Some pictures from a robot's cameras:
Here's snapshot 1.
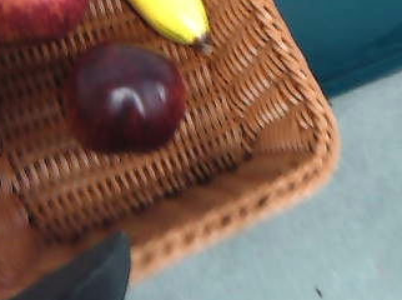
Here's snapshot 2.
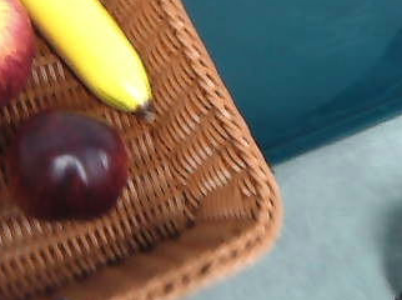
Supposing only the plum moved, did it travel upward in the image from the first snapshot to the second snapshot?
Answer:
no
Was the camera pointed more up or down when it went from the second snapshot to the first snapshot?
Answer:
down
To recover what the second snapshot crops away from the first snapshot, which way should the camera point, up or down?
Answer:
down
